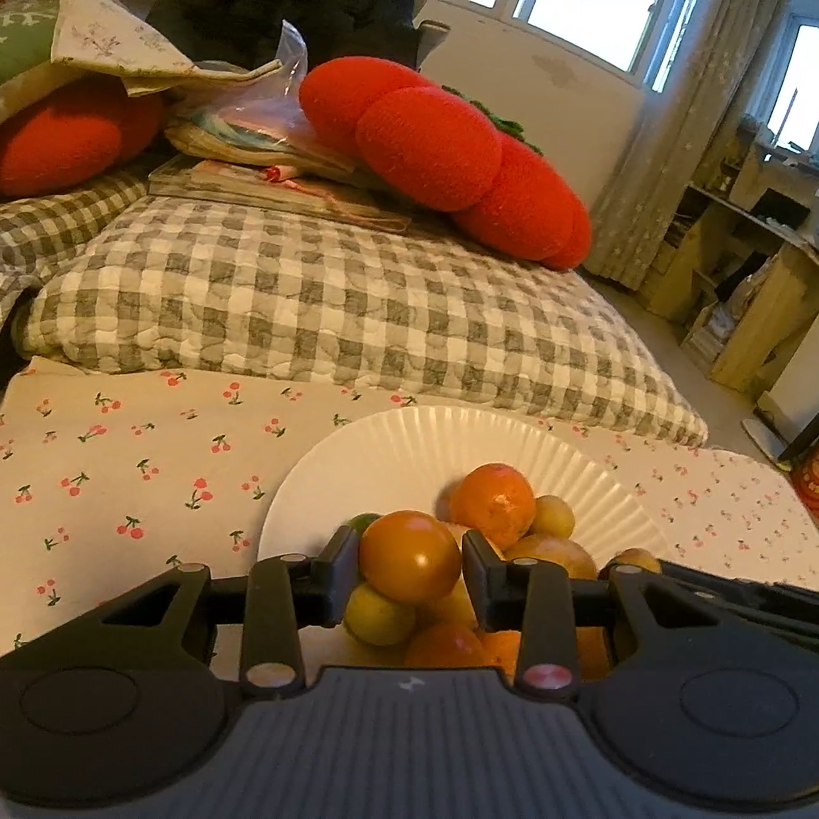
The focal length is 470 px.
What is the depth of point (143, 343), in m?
0.260
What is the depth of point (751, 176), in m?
1.690
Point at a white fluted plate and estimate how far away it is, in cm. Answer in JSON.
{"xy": [406, 441], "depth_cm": 24.2}
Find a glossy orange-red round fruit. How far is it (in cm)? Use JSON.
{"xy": [406, 547], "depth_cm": 15.4}
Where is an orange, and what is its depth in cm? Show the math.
Position in the image: (492, 504)
Edge pixels: (460, 481), (531, 523)
Span in pixels = √((531 − 460)² + (523 − 481)²) = 82 px
Physical span ≈ 3.9 cm
Depth = focal length × physical span ÷ span in pixels = 470 × 3.9 ÷ 82 = 22.4 cm
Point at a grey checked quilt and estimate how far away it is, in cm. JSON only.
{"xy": [331, 315], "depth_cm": 29.5}
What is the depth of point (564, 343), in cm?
36.0
